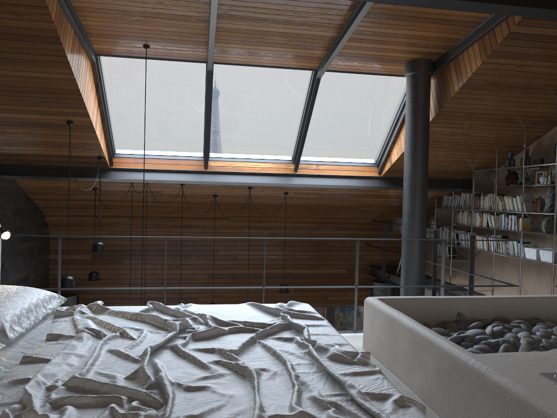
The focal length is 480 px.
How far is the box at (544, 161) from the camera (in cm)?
592.9
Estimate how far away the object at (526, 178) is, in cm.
623.9
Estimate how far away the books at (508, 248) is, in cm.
649.2
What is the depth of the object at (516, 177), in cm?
644.2
